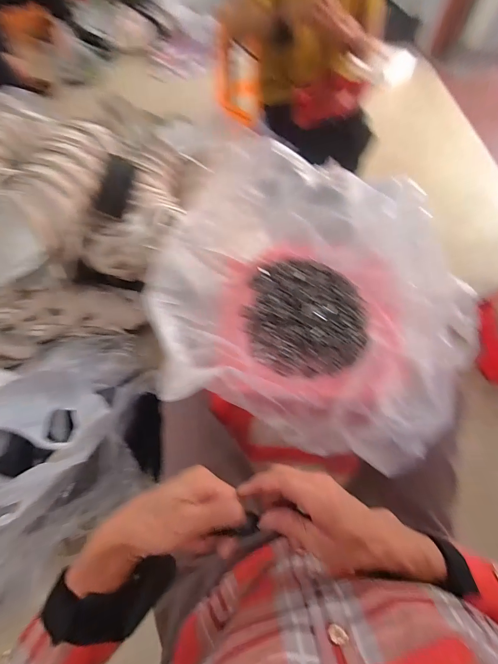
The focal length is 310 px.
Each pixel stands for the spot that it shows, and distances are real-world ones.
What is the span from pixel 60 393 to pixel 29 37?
2.41 m

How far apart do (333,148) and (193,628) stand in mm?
1240

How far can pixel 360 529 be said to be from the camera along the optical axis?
256 millimetres

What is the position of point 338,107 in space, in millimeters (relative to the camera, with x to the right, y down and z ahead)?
(281, -701, 927)

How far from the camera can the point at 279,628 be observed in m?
0.23

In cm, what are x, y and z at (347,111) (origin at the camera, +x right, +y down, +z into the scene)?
(31.1, -69.0, 92.9)

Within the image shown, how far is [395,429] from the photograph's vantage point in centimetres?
37.3

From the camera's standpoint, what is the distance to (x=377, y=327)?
470 mm

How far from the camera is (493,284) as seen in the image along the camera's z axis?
1.59 m

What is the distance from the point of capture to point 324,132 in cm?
99.7

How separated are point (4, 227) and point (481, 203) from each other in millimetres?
2013

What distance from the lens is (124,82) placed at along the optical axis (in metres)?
1.98

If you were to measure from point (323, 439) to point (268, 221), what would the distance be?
35.9 centimetres

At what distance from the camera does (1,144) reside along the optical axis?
69.7 cm

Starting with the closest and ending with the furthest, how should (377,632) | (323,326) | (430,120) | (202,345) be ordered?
(377,632), (202,345), (323,326), (430,120)

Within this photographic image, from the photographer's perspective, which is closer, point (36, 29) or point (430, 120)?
point (430, 120)

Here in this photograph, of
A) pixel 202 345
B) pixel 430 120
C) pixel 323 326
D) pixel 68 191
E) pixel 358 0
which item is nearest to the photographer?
pixel 202 345

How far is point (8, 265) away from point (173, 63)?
2074 millimetres

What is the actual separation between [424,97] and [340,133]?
101.9 centimetres

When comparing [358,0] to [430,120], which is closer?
[358,0]

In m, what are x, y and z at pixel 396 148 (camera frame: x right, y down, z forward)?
(0.904, -1.119, 1.801)

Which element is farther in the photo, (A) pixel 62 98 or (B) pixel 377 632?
(A) pixel 62 98

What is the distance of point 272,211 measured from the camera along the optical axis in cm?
51.0
